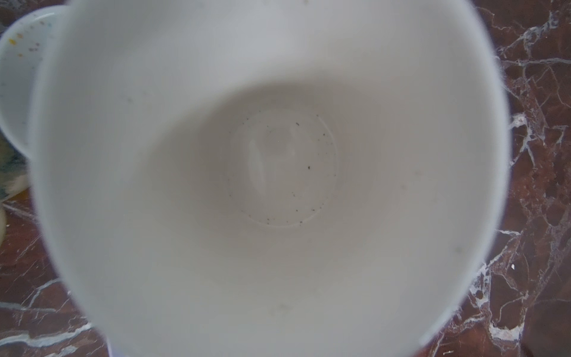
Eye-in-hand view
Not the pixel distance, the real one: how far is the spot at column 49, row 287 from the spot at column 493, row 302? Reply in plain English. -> The distance of the spot at column 49, row 287 from the spot at column 493, row 302 is about 56.0 cm.
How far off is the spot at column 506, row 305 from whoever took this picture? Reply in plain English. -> The depth of the spot at column 506, row 305 is 29.9 cm.
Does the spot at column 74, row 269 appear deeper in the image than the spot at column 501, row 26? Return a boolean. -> false
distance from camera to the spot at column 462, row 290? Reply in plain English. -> In this image, the depth of the spot at column 462, row 290 is roughly 4.6 cm.
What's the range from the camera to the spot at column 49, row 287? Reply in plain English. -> The distance from the camera to the spot at column 49, row 287 is 20.8 cm.
